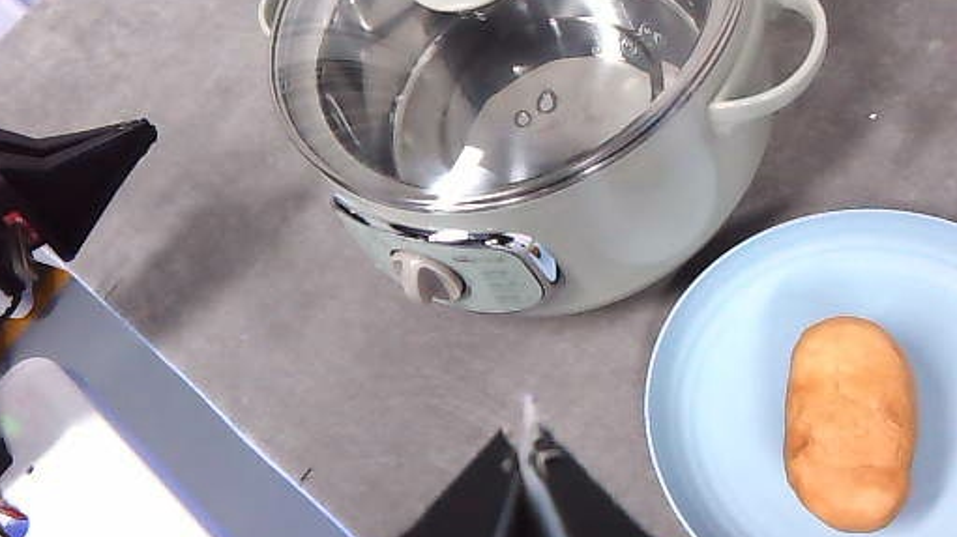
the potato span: 9.0cm.
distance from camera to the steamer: 38.9cm.
